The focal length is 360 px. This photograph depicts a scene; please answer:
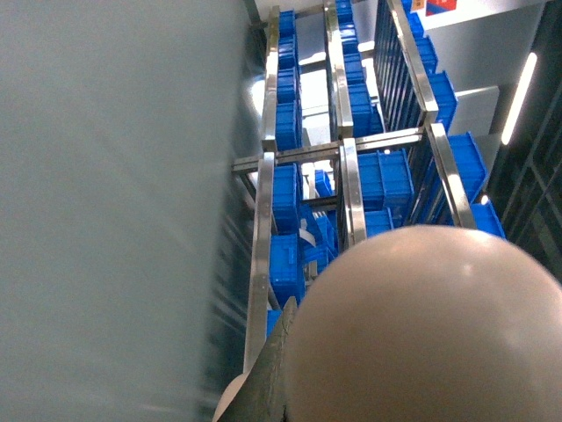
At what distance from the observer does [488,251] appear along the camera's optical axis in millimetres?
74

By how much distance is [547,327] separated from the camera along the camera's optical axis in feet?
0.207

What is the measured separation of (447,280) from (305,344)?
32 millimetres

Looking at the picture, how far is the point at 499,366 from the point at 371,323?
0.074 ft

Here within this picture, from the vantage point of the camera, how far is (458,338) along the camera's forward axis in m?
0.064

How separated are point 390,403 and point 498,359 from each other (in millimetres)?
20

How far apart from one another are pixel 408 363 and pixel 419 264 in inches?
0.81

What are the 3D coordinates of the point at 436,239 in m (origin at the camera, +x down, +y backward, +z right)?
(0.004, -0.078, 0.033)

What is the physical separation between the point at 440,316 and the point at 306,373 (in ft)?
0.096

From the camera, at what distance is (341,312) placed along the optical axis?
0.073m

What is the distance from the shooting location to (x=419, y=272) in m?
0.072

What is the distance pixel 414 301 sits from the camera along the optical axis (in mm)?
69

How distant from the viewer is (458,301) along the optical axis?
0.220 ft

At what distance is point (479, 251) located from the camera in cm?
7.4

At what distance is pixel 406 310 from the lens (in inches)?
2.69

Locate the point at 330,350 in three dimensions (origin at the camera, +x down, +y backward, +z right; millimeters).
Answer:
(26, -70, 8)

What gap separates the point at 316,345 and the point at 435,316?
2.4 centimetres

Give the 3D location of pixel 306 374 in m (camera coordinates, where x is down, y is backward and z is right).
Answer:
(0.032, -0.073, 0.004)
